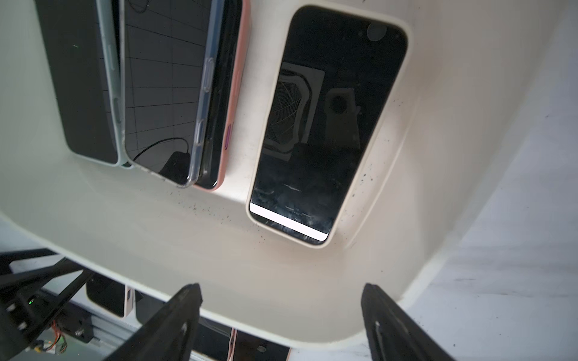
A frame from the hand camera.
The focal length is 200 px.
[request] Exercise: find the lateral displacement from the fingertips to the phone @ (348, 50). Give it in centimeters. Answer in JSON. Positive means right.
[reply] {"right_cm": 3.7}
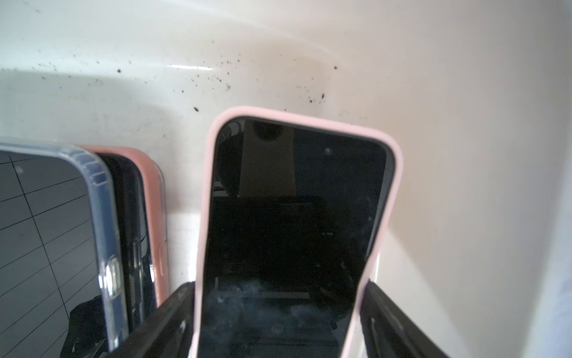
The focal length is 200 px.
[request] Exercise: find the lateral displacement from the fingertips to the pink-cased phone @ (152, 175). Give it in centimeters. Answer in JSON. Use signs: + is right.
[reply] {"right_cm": -6.6}
